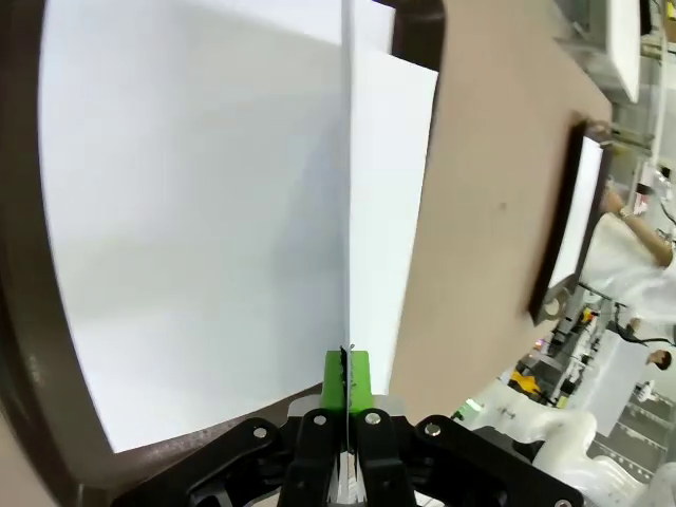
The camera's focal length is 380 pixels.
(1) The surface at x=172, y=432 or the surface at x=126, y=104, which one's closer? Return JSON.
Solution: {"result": "surface at x=126, y=104"}
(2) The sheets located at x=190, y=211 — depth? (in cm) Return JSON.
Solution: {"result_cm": 19.2}
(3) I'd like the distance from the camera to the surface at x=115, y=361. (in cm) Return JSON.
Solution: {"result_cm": 18.8}
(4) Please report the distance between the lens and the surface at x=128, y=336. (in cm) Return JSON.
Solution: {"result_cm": 18.9}
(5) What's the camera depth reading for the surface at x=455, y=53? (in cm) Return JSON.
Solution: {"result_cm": 28.8}
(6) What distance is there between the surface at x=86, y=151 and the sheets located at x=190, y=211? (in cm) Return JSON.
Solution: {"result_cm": 6.5}
